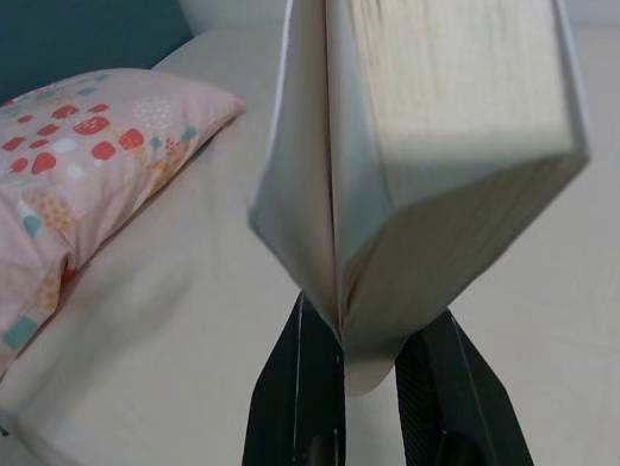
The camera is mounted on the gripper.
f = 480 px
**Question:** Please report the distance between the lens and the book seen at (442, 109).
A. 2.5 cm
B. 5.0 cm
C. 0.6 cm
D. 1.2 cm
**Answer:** B. 5.0 cm

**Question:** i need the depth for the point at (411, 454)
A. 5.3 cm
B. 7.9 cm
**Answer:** B. 7.9 cm

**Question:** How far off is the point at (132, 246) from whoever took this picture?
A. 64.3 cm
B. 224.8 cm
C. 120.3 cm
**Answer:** A. 64.3 cm

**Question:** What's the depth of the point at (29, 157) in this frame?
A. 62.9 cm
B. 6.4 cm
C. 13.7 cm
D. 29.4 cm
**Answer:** A. 62.9 cm

